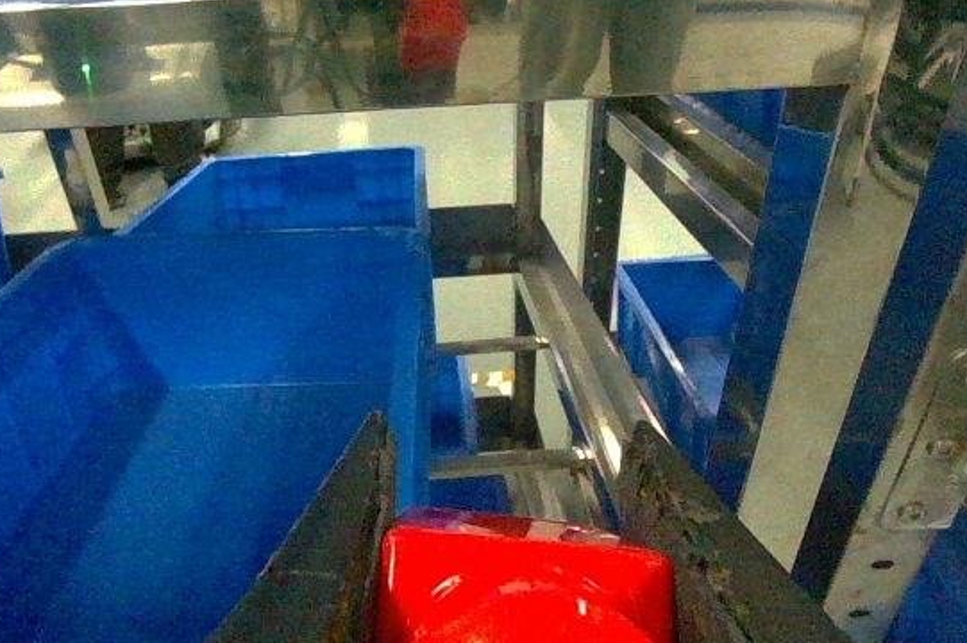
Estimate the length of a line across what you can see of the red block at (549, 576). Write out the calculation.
Actual size ≈ 2.9 cm
Edge pixels: (381, 576), (672, 576)
Apparent size = 672 − 381 = 291 px
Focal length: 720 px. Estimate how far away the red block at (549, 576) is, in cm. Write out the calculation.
Distance = focal length × actual size / apparent size = 720 × 2.9 / 291 = 7.2 cm
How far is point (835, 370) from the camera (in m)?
0.285
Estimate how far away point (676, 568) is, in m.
0.071
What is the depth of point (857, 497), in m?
0.381
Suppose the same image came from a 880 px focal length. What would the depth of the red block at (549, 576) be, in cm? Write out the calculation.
Distance = focal length × actual size / apparent size = 880 × 2.9 / 291 = 8.8 cm
